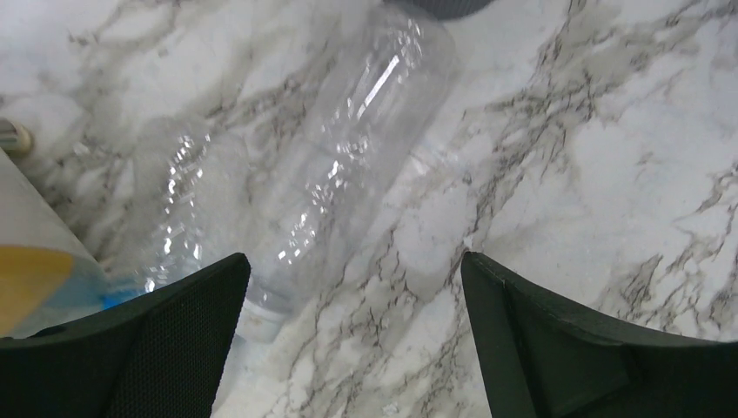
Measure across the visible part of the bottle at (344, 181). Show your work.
Physical span ≈ 7.6 cm
Opposite edges: (287, 148), (380, 202)
Span in pixels = √((380 - 287)² + (202 - 148)²) = 108 px
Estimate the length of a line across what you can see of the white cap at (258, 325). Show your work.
Physical span ≈ 1.9 cm
Opposite edges: (253, 340), (266, 308)
Span in pixels = √((266 - 253)² + (340 - 308)²) = 35 px
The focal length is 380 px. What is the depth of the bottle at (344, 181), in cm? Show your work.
Distance from the camera = focal length × physical span / span in pixels = 380 × 7.6 / 108 = 26.7 cm
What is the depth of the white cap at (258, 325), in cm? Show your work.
Distance from the camera = focal length × physical span / span in pixels = 380 × 1.9 / 35 = 20.6 cm
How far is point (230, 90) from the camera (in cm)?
27.0
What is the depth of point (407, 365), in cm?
25.1
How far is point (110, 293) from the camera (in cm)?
20.6
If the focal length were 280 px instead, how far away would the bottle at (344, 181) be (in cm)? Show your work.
Distance from the camera = focal length × physical span / span in pixels = 280 × 7.6 / 108 = 19.7 cm
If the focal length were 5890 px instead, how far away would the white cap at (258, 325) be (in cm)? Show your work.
Distance from the camera = focal length × physical span / span in pixels = 5890 × 1.9 / 35 = 319.7 cm
